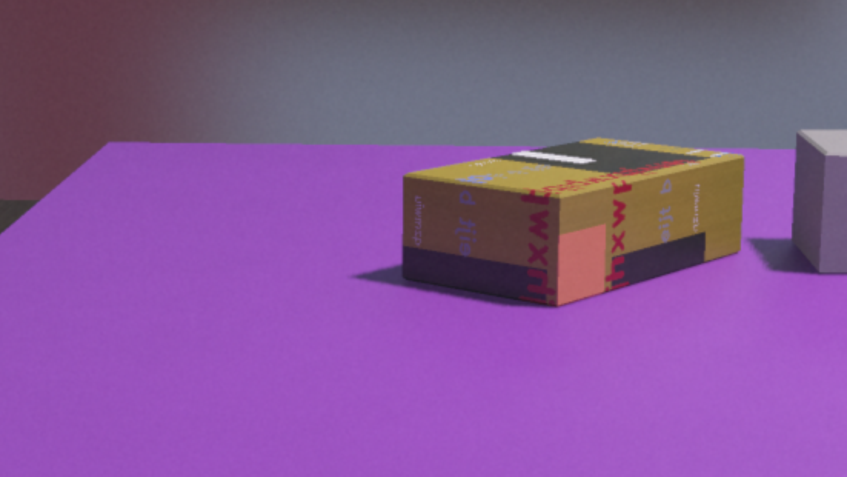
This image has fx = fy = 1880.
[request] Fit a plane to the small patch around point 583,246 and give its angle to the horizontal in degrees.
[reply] 90
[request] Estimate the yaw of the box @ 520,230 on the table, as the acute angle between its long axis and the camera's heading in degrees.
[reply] 39
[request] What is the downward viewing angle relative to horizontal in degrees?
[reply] 11
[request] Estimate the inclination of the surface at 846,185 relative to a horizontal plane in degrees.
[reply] 90
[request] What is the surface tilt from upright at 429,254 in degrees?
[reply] 0
